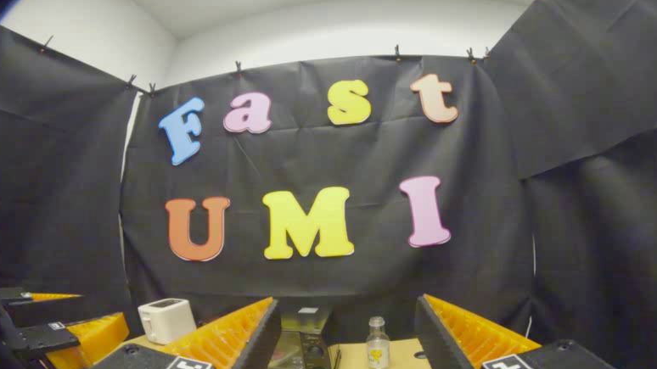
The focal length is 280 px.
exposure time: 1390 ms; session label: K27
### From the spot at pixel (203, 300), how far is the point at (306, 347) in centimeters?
66.5

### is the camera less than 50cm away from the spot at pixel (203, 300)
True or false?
False.

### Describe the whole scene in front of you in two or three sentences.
Black fabric is clipped up as a backdrop, with large colourful letters on it spelling "Fast UMI". Below it is a table with a small white appliance, a dark boxy object and a small clear bottle. Orange and black gripper fingers reach in from the bottom of the view, with another pair at the lower left.

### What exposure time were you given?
The exposure time is 1390 ms.

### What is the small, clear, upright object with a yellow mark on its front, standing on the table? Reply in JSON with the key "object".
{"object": "bottle"}

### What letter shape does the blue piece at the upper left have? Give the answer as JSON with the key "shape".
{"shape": "letter F"}

